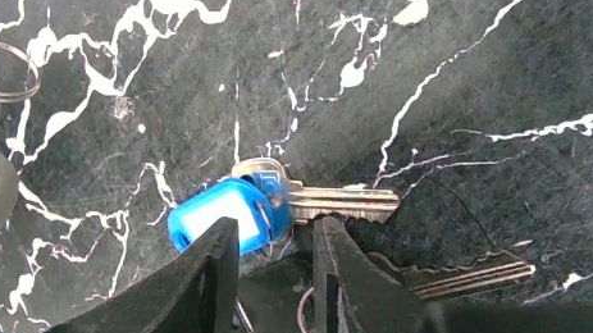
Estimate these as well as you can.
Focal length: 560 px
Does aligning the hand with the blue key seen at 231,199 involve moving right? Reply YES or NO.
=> NO.
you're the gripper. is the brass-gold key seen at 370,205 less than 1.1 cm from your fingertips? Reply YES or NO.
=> NO.
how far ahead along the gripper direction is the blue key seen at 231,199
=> About 1.2 cm.
